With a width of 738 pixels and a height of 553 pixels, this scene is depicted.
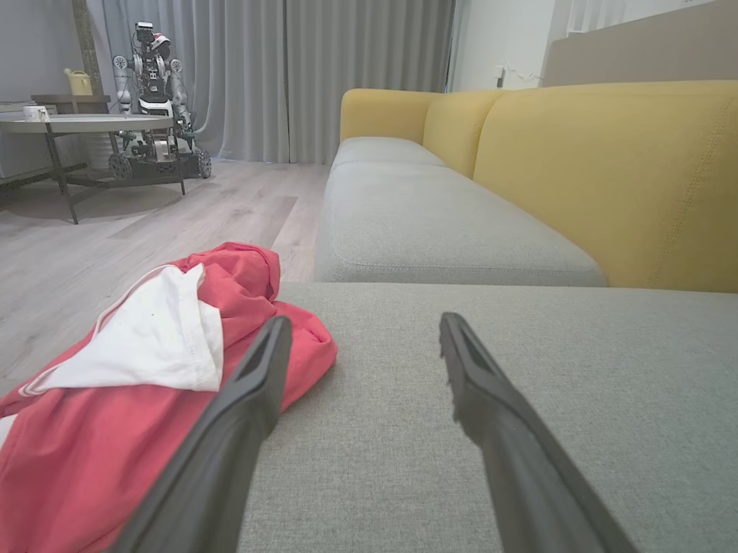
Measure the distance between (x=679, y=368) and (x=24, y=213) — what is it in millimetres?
2636

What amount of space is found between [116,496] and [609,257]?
2.872 ft

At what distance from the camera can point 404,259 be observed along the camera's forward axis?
0.688 metres

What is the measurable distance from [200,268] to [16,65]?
3.182 meters

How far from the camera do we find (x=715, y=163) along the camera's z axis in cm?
60.2

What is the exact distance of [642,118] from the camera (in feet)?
2.410

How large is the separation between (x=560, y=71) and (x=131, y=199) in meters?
2.360

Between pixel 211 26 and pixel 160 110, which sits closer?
pixel 160 110

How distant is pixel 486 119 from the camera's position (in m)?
1.596

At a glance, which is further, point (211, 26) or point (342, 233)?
point (211, 26)

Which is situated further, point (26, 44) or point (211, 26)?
point (211, 26)

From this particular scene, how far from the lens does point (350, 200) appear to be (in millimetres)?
992

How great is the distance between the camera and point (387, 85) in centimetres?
355.2

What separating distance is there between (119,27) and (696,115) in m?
4.276

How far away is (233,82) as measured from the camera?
3494 mm

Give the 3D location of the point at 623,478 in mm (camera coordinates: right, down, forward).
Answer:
(170, 135, 242)

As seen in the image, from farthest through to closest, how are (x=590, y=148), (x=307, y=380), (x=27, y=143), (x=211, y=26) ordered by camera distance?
(x=211, y=26) → (x=27, y=143) → (x=590, y=148) → (x=307, y=380)

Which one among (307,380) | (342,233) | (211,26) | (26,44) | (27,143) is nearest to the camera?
(307,380)

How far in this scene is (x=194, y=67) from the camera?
3428 mm

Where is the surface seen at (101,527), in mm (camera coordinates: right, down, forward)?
(-143, 134, 186)

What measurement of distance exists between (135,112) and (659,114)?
2.927 m

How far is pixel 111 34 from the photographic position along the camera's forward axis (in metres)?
3.280

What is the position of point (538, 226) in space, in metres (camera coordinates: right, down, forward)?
(0.391, -0.114, 0.876)
